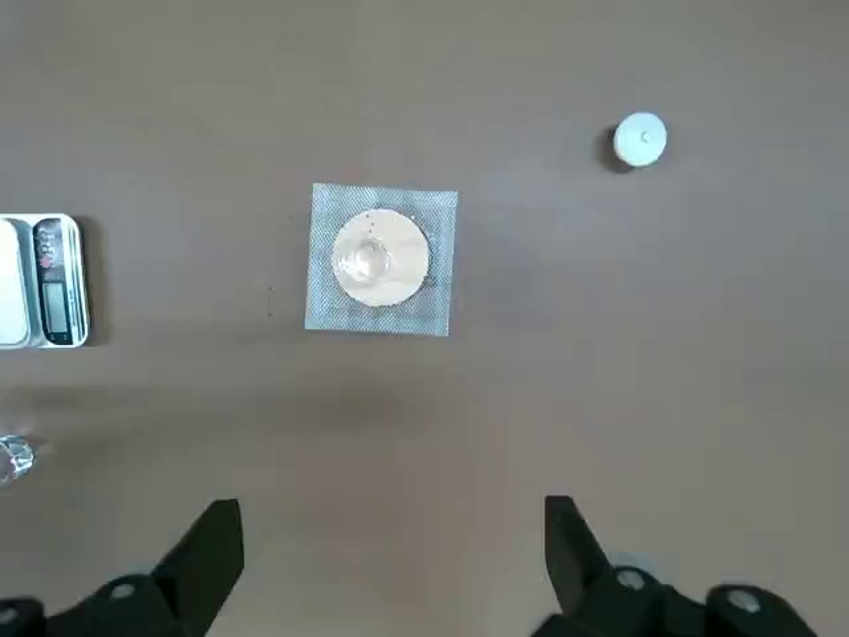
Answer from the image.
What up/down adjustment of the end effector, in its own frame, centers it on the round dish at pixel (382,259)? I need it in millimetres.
Up by 73mm.

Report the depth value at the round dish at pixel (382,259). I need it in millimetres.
435mm.

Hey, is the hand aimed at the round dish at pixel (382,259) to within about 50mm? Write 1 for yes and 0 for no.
0

